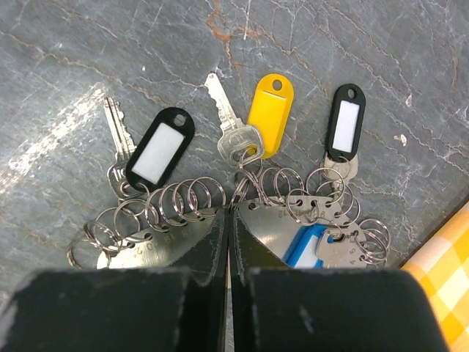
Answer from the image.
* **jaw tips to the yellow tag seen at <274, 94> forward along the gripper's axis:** 58 mm
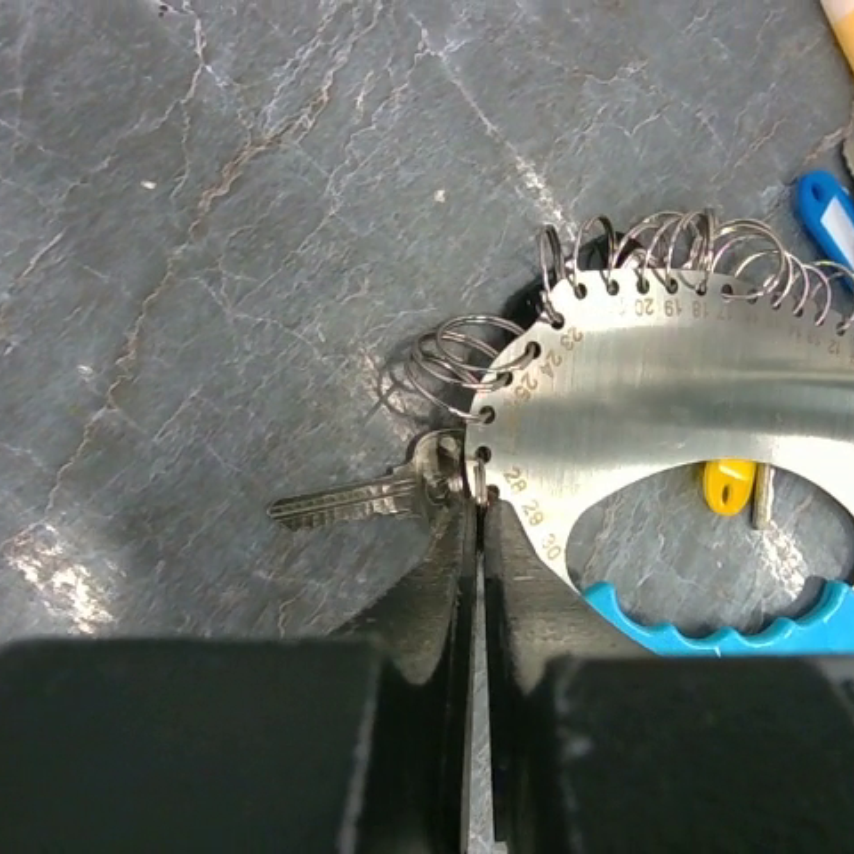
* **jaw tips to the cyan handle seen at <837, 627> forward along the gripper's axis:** 6 mm
